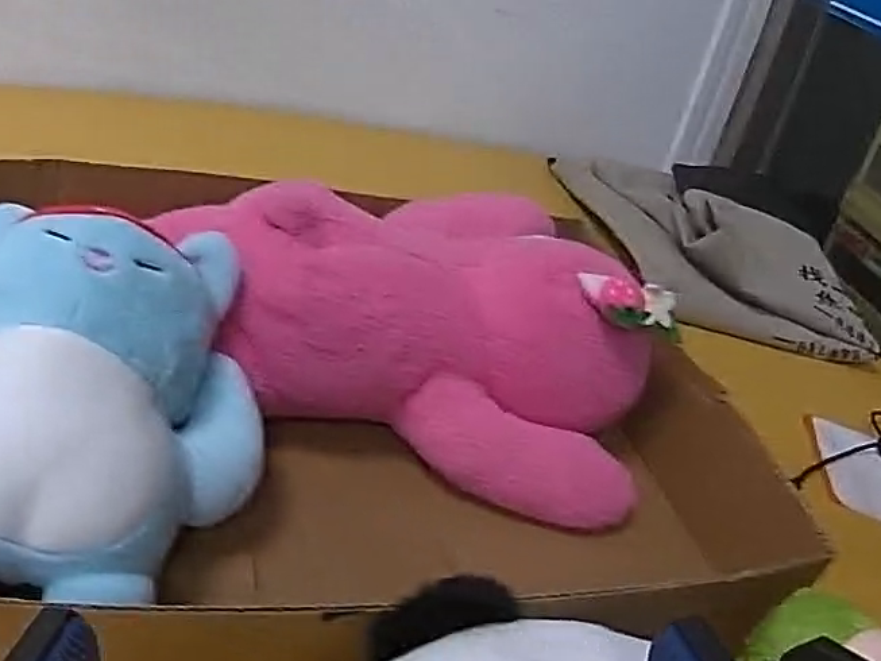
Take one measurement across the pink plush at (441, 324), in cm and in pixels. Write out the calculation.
Physical size ≈ 29.7 cm
Edge pixels: (162, 216), (635, 400)
Size in the image = sqrt((635 - 162)^2 + (400 - 216)^2) = 508 px
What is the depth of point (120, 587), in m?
0.299
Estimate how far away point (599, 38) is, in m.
0.954
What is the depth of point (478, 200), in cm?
55.0
